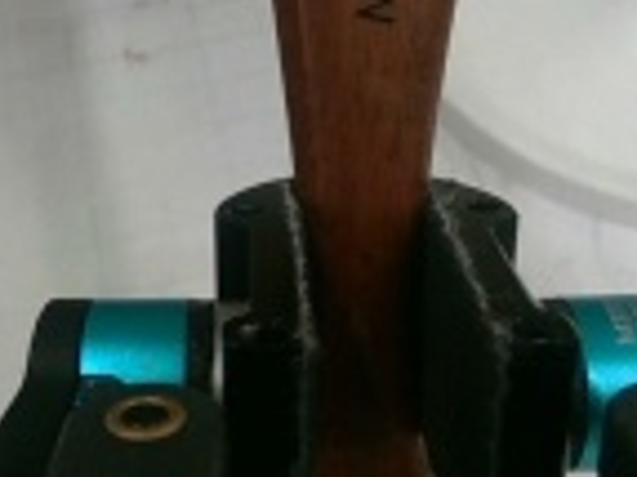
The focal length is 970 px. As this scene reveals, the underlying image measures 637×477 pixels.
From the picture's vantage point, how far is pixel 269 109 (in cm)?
33.7

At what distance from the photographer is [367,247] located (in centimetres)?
9.2

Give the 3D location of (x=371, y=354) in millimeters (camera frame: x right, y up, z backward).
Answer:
(5, -11, -96)

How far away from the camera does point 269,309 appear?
0.256ft

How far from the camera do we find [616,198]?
0.306m

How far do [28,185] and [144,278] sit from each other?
56 mm

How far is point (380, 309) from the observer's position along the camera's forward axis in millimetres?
95

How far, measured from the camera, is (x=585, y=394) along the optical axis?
0.075 m

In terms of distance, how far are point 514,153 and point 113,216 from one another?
13.1 cm

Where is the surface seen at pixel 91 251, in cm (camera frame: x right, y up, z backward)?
(-7.3, -0.4, -30.5)

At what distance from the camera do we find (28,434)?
7.5 centimetres

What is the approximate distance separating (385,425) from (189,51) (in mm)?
275

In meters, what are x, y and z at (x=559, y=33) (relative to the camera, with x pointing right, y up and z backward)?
(0.084, 0.072, -0.344)

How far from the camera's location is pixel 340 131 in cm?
8.3

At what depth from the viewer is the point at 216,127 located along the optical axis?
13.10 inches
